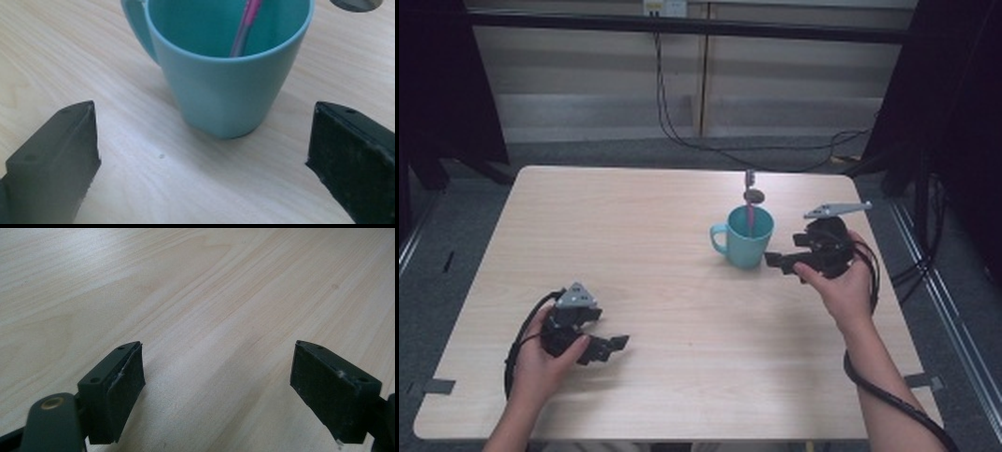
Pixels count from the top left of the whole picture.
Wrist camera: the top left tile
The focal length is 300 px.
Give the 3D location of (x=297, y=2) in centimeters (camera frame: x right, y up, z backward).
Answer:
(5.5, 6.2, -17.0)

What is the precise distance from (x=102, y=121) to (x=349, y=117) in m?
0.195

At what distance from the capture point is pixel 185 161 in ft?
0.727

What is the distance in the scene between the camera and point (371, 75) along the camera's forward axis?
0.822ft

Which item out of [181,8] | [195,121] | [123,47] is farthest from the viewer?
[123,47]

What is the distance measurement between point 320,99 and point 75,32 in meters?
0.236

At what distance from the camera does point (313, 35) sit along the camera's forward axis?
275 millimetres

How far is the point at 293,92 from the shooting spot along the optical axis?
246 mm

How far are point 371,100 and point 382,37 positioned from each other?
69 mm

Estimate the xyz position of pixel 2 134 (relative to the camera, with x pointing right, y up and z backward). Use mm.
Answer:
(-163, -19, -240)

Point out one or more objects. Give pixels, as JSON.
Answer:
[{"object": "mug", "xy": [230, 37]}]

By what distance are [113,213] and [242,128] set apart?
4.18 inches

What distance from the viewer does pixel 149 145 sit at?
0.229m

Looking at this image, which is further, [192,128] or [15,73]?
[15,73]

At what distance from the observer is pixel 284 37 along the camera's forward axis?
19.4 cm

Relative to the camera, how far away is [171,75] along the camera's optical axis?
174 mm

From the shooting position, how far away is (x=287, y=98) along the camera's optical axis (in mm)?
244
